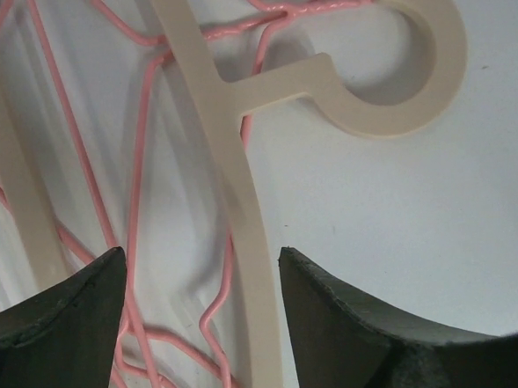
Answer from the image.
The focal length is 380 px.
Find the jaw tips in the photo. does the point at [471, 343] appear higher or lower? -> lower
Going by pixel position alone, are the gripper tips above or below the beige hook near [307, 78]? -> below
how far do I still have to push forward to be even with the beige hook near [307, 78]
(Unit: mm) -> 80
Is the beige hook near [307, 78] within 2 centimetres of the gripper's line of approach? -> no
